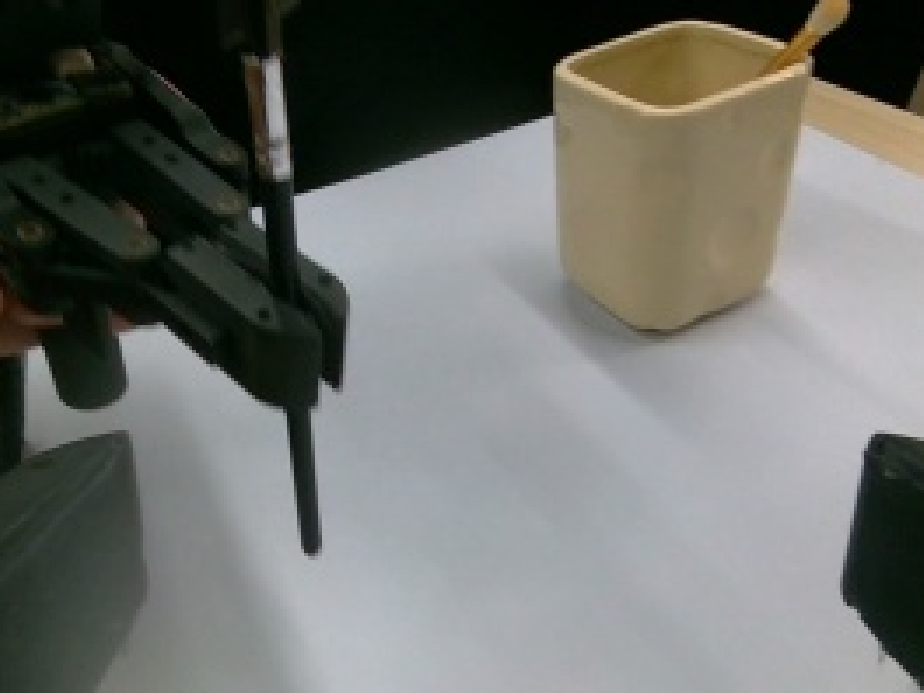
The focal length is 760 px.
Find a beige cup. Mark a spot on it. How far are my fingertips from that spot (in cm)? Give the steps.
Where the fingertips would meet: at (485, 455), depth ≈ 11.2 cm
Beige cup: at (677, 127), depth ≈ 28.5 cm
Forward = object depth - fingertip depth = 28.5 - 11.2 = 17.3 cm
Right of the fingertips ≈ 8.6 cm
Down from the fingertips ≈ -11.3 cm
Distance = √(forward² + right² + down²) = √(17.3² + 8.6² + (-11.3)²) = 22.4 cm
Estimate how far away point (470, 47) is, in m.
0.810
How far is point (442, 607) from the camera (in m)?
0.269
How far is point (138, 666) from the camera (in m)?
0.271
